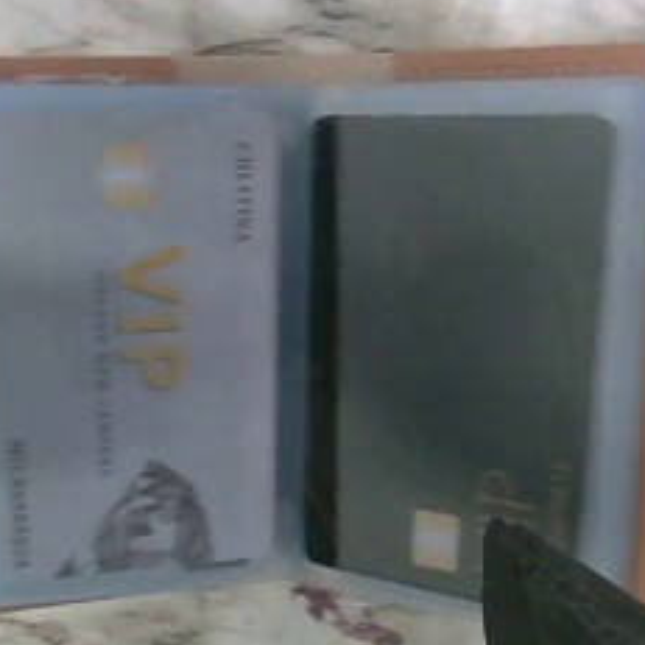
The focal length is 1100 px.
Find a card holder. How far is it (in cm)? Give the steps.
Pixel: (439, 400)
Endpoints: (290, 58), (292, 575)
Apparent span = √((292 - 290)² + (575 - 58)²) = 517 px
Physical span ≈ 10.0 cm
Distance from the camera = focal length × physical span / apparent span = 1100 × 10.0 / 517 = 21.3 cm
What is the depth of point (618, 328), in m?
0.181
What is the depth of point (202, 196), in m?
0.195
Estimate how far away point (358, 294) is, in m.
0.198
